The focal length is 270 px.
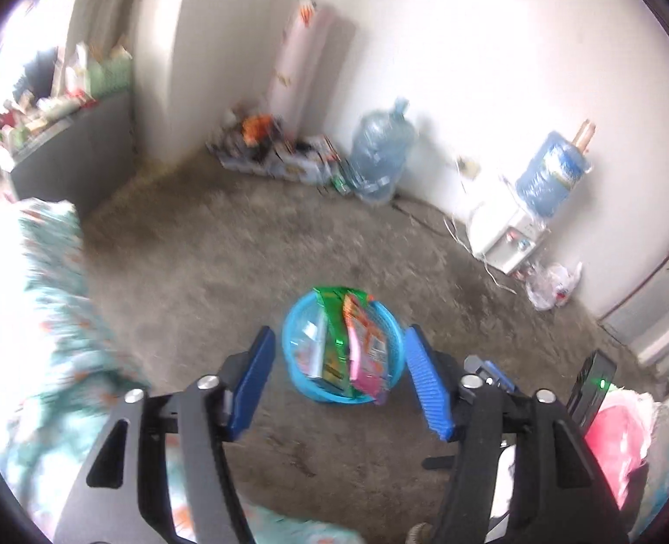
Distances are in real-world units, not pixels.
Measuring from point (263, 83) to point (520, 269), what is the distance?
5.683 feet

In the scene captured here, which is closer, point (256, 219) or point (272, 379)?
point (272, 379)

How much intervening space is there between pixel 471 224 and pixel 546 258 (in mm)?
523

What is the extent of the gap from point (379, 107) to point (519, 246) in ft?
3.190

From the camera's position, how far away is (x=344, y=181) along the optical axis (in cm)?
116.7

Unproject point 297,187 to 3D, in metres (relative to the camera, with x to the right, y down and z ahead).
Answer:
(-0.164, -0.367, 1.123)

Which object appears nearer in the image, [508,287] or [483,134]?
[483,134]

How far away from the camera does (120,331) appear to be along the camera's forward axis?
55.3cm

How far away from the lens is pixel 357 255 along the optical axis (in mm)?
976

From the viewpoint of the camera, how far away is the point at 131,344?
0.547 meters

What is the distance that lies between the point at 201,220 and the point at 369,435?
87.3 cm

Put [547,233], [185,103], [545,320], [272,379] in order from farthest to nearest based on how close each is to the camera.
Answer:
1. [545,320]
2. [547,233]
3. [185,103]
4. [272,379]

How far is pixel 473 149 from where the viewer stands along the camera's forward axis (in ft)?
3.575

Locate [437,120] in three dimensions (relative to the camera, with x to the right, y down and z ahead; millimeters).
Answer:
(489, -720, 1055)

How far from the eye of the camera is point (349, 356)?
0.455 m

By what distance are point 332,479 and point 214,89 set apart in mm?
1525

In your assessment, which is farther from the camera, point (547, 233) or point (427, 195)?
point (427, 195)

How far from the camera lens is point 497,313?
1.014 meters

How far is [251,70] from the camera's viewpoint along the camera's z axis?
1.065 metres

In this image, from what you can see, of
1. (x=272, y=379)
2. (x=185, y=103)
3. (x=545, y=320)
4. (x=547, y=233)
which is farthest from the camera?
(x=545, y=320)

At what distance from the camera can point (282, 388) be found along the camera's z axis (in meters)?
0.627

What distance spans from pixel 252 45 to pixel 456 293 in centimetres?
154.1

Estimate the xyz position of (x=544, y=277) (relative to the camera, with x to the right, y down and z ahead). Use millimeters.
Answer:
(1182, 40, 1167)
